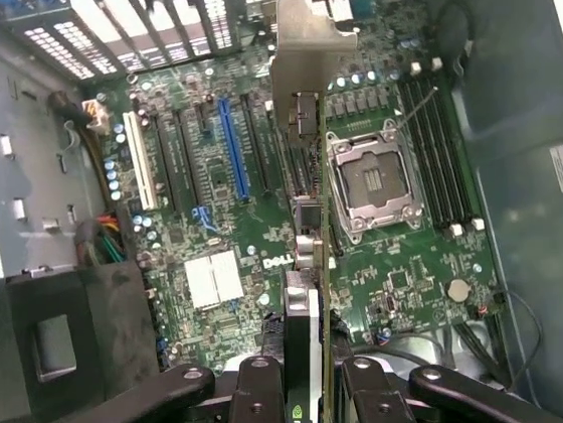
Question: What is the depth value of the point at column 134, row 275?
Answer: 31.0cm.

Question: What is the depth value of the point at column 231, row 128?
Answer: 35.0cm.

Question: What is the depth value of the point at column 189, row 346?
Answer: 34.5cm.

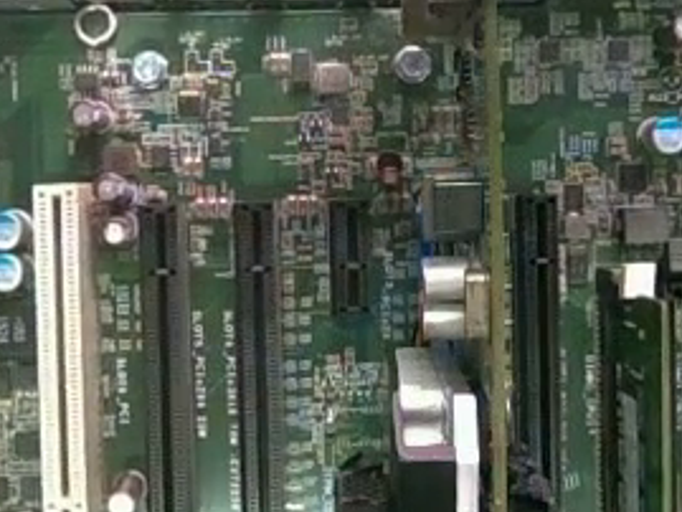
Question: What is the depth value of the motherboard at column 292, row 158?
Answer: 22.2cm.

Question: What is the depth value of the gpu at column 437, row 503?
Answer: 13.1cm.

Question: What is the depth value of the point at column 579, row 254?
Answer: 22.4cm.

